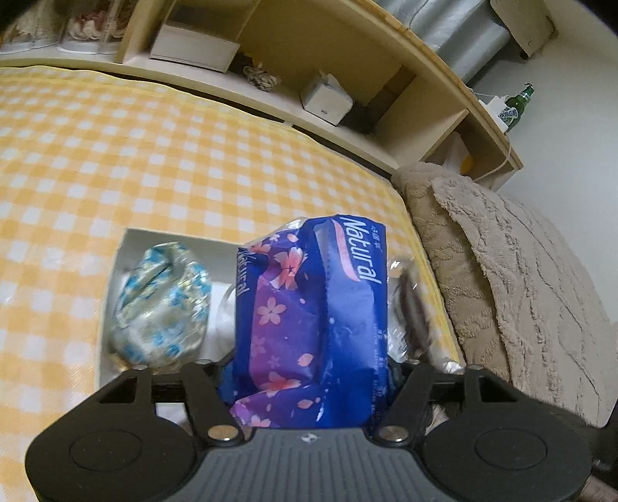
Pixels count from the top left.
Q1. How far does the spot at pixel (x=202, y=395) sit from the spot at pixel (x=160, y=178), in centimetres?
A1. roughly 28.1 centimetres

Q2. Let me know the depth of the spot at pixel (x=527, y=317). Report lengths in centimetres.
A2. 37.9 centimetres or so.

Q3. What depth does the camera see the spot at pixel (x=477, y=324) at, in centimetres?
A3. 43.5 centimetres or so.

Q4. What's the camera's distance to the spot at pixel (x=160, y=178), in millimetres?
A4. About 275 millimetres.

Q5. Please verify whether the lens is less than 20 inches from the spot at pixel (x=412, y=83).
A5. No.

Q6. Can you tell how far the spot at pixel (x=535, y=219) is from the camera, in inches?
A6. The camera is 18.1 inches from the spot at pixel (x=535, y=219).

